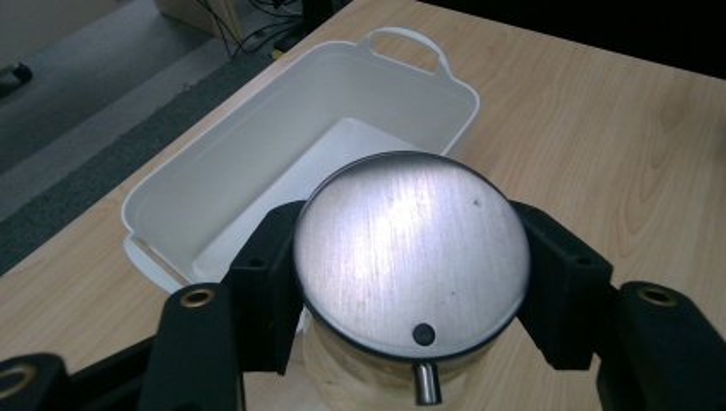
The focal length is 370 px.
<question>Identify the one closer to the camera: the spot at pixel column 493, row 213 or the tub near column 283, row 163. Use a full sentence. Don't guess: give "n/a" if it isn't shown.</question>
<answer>Of the spot at pixel column 493, row 213 and the tub near column 283, row 163, the lower depth value goes to the spot at pixel column 493, row 213.</answer>
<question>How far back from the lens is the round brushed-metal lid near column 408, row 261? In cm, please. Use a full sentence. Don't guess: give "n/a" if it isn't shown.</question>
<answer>The photo places the round brushed-metal lid near column 408, row 261 at a depth of 7 centimeters.</answer>
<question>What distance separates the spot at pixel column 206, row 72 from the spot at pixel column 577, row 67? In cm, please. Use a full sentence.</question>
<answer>The actual distance between the spot at pixel column 206, row 72 and the spot at pixel column 577, row 67 is close to 153 centimeters.</answer>
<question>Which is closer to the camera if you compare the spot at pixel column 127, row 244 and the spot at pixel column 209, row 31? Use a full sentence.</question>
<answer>Between the spot at pixel column 127, row 244 and the spot at pixel column 209, row 31, the one more in the foreground is the spot at pixel column 127, row 244.</answer>
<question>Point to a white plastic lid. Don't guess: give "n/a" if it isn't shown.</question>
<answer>n/a</answer>
